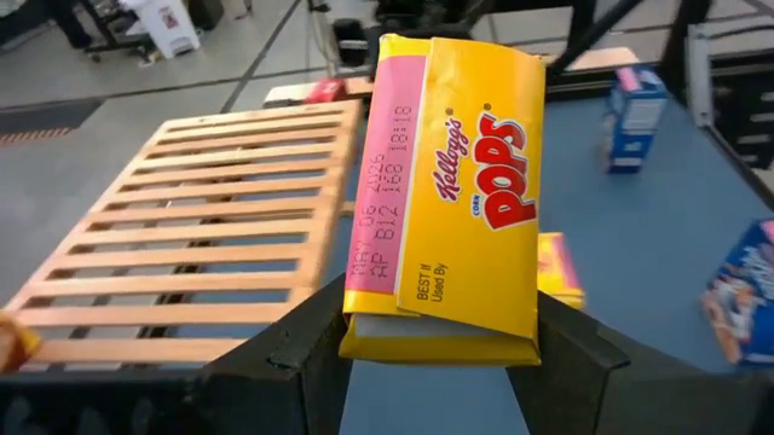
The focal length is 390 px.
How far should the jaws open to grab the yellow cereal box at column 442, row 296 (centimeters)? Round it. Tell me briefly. Roughly 4 centimeters.
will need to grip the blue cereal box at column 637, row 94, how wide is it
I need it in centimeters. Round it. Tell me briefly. Looks like 6 centimeters.
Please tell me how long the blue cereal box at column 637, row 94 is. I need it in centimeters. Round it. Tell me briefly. Roughly 13 centimeters.
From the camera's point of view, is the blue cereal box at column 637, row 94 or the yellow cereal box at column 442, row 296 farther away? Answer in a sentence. I think the blue cereal box.
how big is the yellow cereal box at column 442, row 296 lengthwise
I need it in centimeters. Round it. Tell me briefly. 7 centimeters, roughly.
